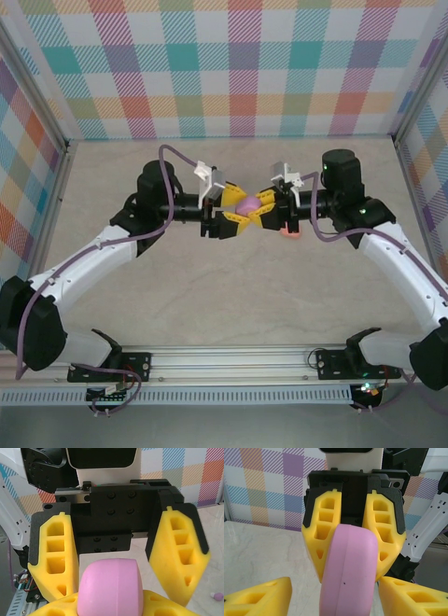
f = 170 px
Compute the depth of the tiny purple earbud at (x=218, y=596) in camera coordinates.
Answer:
40.1 centimeters
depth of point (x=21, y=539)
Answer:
42.5 centimeters
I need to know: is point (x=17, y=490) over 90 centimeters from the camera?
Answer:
No
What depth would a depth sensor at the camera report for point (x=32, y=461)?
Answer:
22.2 centimeters
